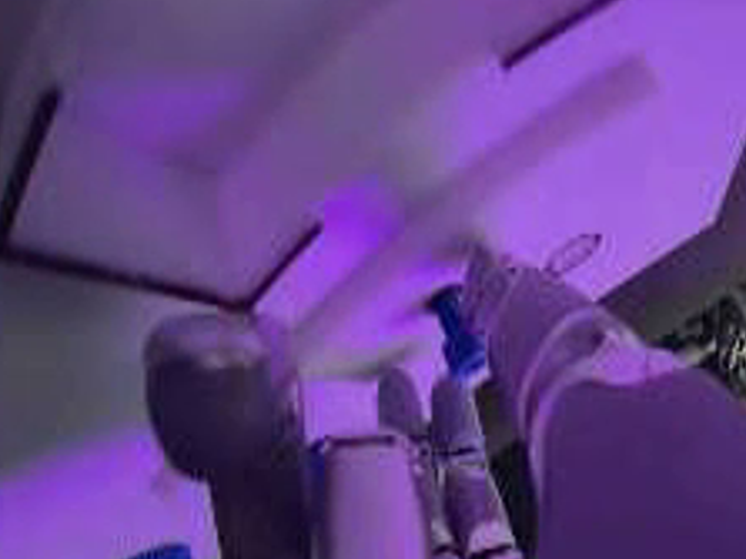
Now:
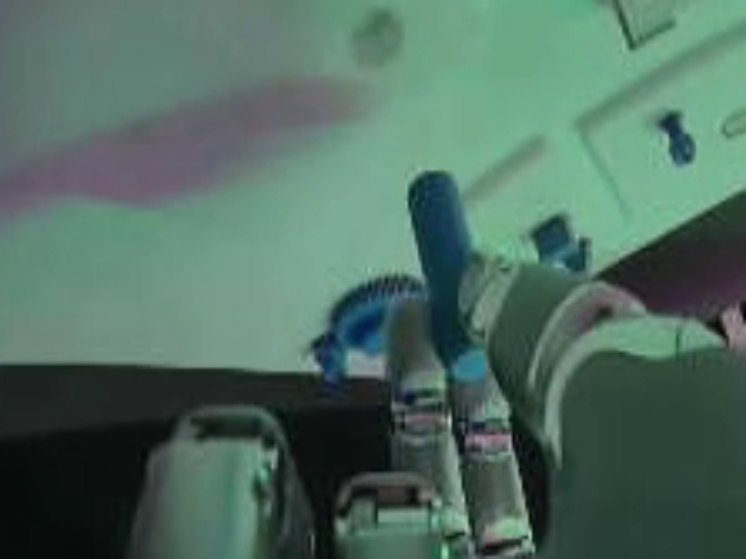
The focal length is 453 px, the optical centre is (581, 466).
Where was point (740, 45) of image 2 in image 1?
[553, 160]
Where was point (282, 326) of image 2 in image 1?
out of view
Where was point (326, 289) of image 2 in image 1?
out of view
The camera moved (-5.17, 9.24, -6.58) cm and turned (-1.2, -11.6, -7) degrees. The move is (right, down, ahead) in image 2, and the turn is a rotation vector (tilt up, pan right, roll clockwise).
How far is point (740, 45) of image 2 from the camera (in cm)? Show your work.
Same point in image 1: (553, 160)
Lens distortion: too large to triangulate
Depth ≈ 16.6 cm
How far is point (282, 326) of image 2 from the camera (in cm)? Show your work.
Same point in image 1: out of view, so can't triangulate
Depth ≈ 22.0 cm
